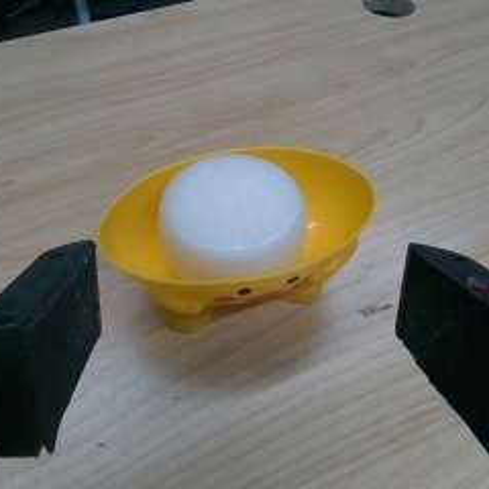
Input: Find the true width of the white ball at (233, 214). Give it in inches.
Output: 2.5 in
